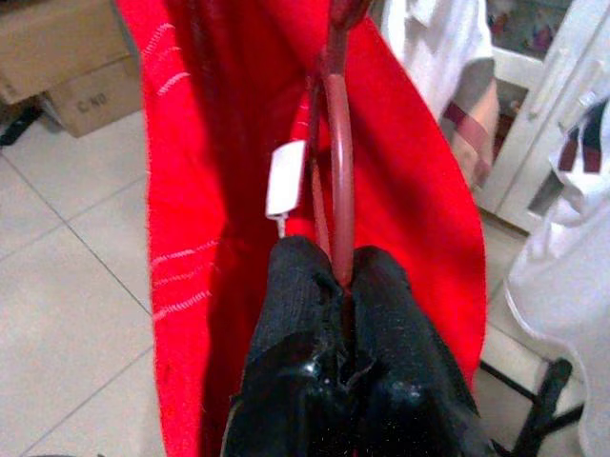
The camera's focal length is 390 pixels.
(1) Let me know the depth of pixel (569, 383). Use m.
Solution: It's roughly 0.882 metres from the lens.
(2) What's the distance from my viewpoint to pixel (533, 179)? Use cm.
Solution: Estimated at 98.8 centimetres.
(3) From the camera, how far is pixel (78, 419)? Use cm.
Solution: About 84.0 centimetres from the camera.
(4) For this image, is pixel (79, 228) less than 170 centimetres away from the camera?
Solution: yes
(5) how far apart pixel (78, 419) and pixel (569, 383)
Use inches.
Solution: It comes to 43.7 inches.
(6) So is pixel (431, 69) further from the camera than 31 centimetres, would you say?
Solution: yes
